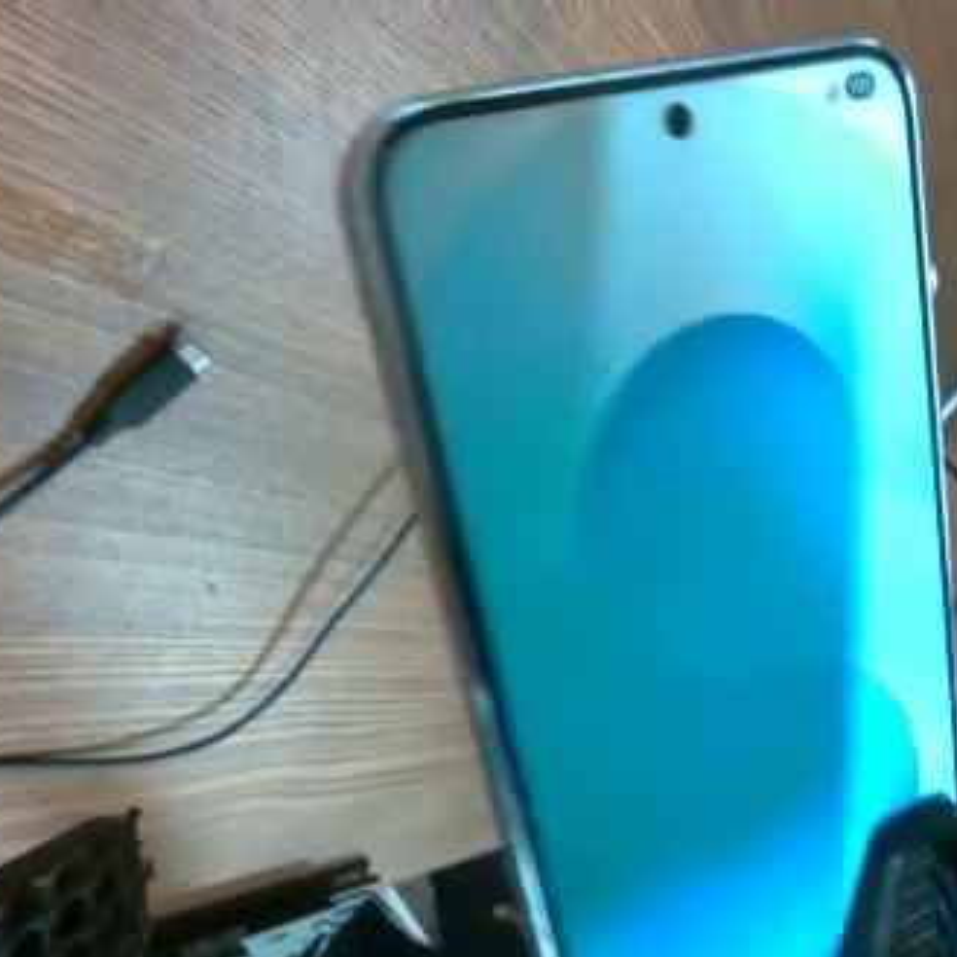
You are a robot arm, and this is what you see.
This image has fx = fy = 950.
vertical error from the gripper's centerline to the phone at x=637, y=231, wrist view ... Up: 2.3 inches
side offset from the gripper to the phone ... Right: 0.3 inches
